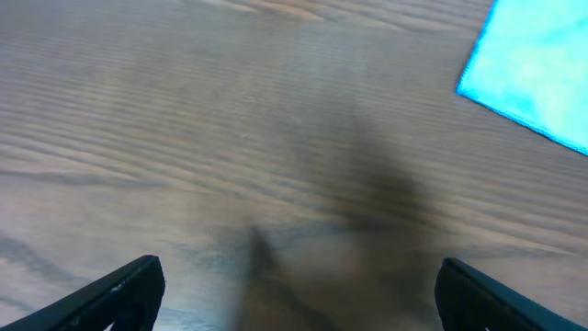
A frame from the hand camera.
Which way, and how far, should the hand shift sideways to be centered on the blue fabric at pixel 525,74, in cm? Right by 18.7 cm
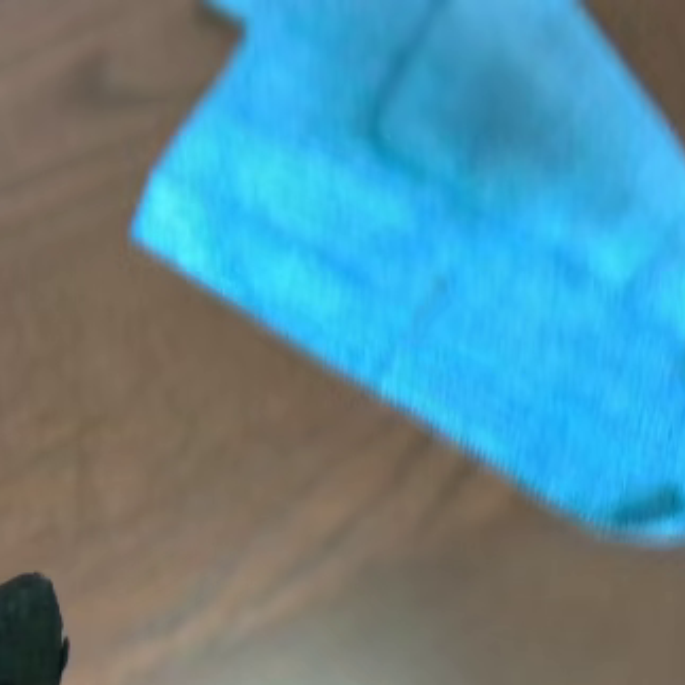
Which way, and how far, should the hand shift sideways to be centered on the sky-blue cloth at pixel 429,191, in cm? Right by 1.9 cm
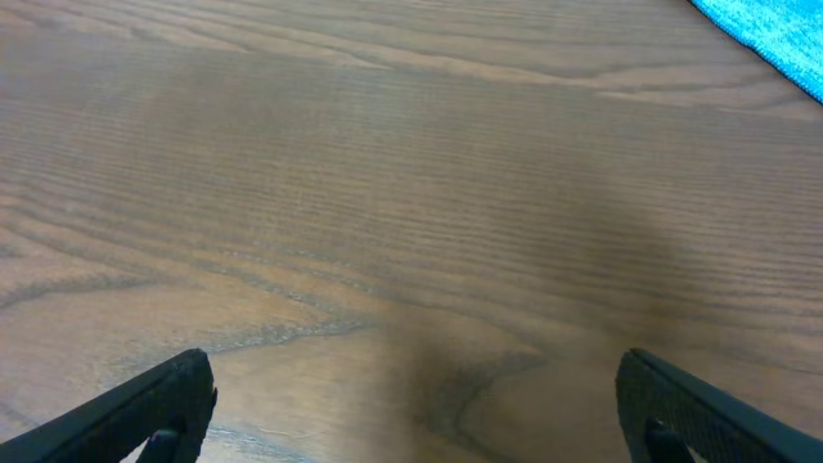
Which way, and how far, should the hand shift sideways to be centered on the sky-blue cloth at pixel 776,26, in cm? Right by 26.4 cm
